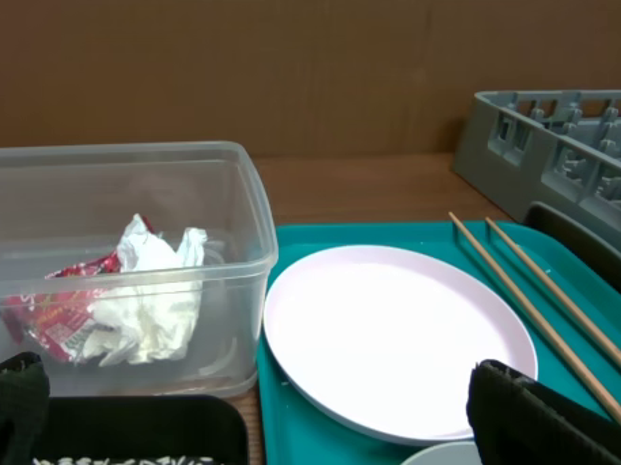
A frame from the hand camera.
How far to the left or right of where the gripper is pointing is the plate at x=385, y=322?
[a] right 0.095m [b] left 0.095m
a
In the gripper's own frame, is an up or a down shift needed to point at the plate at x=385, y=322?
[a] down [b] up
a
